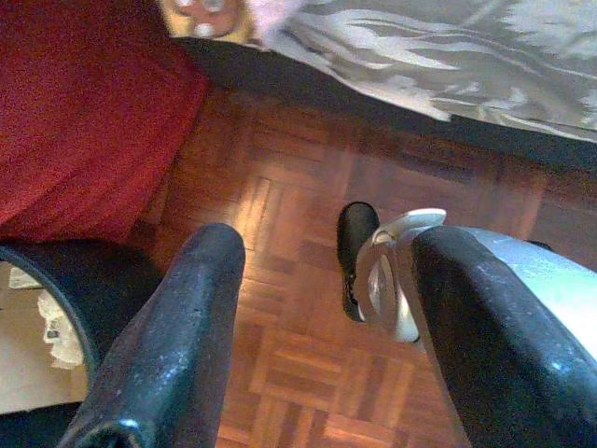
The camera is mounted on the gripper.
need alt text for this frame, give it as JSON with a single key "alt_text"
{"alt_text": "Wrist camera view of two dark gripper fingers over a parquet floor, with red fabric and a dark container on the left and patterned grey fabric at the top."}
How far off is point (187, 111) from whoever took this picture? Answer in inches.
23.1 inches or so.
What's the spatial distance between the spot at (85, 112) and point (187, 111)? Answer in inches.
Just about 7.3 inches.
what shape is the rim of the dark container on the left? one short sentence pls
The rim is rounded, curving like part of a circle.
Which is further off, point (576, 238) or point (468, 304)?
I think point (576, 238).
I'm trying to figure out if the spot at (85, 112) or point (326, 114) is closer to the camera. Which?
The spot at (85, 112) is the nearer one.
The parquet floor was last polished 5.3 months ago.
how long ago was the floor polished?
5.3 months ago
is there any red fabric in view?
Yes, at upper left.
